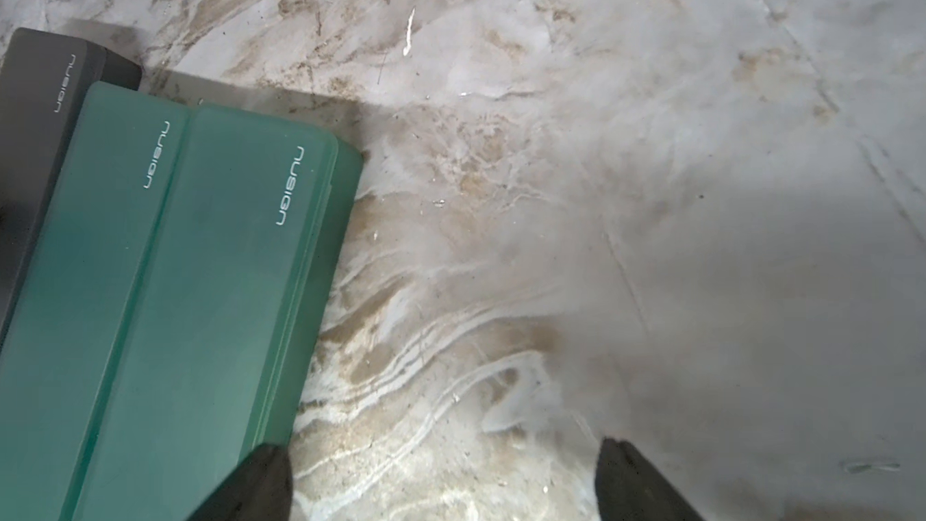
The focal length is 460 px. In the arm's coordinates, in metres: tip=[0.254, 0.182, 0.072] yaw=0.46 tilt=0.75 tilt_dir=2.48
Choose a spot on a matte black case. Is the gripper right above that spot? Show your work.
Matte black case: at (51, 70)
Spot straight below the gripper: (518, 408)
Offset right in the picture: about -0.220 m
Offset up in the picture: about 0.132 m
Picture right, in the arm's axes = (cos(yaw), sin(yaw)) = (cos(0.46), sin(0.46)) = (0.896, 0.444)
Picture up, in the arm's axes = (-sin(yaw), cos(yaw)) = (-0.444, 0.896)
Move = offset right * picture right + offset up * picture up = -0.220 * (0.896, 0.444) + 0.132 * (-0.444, 0.896) = (-0.256, 0.021) m
New position = tip + move = (0.254, 0.182) + (-0.256, 0.021) = (-0.002, 0.203) m
Distance to move = sqrt((-0.256)^2 + 0.021^2) = 0.257 m
Lined up (within 0.02 m)? 0.257 >= 0.02, so no
